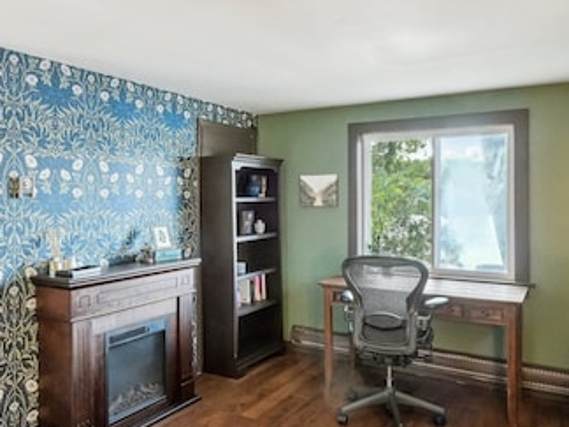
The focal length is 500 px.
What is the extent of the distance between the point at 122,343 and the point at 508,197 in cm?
303

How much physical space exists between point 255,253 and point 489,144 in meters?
2.26

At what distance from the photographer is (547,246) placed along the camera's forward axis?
12.4ft

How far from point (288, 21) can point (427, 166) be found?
226 centimetres

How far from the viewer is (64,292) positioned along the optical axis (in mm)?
2704

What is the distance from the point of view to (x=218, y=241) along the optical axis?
4.11 meters

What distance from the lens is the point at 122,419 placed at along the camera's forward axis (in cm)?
305

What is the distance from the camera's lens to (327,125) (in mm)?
4619

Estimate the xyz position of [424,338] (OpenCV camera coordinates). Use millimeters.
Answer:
(900, 810, 3291)

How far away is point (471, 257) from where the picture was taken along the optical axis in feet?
13.4

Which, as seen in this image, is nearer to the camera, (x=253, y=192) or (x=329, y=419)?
(x=329, y=419)

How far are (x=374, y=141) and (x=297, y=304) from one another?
1.70 meters

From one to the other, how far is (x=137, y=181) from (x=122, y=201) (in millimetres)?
213

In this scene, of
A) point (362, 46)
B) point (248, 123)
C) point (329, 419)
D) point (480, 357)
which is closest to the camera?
point (362, 46)

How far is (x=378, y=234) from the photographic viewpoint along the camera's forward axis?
4473 millimetres

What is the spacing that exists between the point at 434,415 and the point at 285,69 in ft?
8.11

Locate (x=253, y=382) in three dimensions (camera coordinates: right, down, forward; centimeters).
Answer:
(-26, 135, 398)

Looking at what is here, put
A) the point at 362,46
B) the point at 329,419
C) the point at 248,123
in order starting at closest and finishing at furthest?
the point at 362,46, the point at 329,419, the point at 248,123

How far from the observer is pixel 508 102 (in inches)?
152

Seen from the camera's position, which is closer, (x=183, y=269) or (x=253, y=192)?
(x=183, y=269)

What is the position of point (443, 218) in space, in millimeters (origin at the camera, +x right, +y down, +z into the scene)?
(1308, 41, 4195)

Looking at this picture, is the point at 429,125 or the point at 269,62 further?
the point at 429,125

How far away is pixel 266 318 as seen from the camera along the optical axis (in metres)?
4.77
